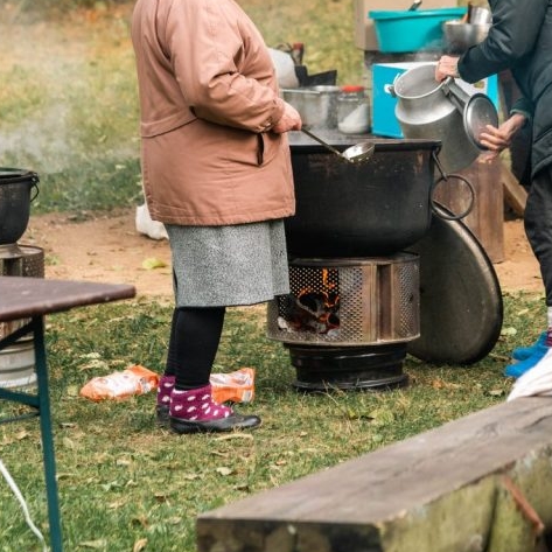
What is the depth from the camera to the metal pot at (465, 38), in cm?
1010.5
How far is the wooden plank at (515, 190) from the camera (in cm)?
1257.3
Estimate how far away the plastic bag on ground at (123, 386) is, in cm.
860.7
